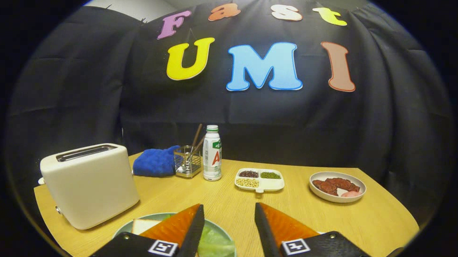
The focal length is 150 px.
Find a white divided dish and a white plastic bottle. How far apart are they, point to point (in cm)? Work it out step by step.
White divided dish: at (259, 180), depth ≈ 48.4 cm
White plastic bottle: at (212, 153), depth ≈ 49.9 cm
Offset in the image plane ≈ 18.3 cm
Depth offset = 49.9 − 48.4 = 1.5 cm
Distance = √(offset in the image plane² + depth offset²) = √(18.3² + 1.5²) = 18.4 cm
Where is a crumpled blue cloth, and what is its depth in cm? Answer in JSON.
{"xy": [153, 162], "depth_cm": 51.4}
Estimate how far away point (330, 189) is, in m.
0.37
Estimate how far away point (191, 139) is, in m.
0.79
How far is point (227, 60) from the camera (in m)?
0.67
